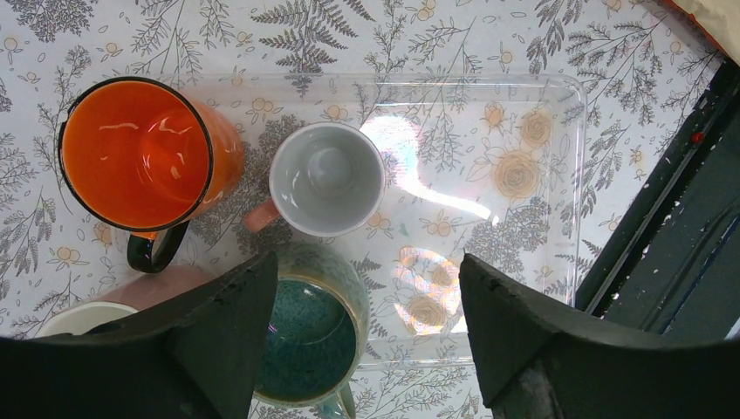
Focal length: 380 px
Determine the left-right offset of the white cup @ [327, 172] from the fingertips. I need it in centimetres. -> left 3.3 centimetres
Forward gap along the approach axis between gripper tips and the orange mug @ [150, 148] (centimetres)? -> 14.3 centimetres
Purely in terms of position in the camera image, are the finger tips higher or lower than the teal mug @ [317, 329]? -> higher
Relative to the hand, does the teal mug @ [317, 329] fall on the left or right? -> left
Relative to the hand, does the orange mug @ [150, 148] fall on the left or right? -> left
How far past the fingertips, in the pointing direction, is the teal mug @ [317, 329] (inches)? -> 1.9 inches
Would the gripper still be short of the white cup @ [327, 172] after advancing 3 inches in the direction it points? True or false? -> true
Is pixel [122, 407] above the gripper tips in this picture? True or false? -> false
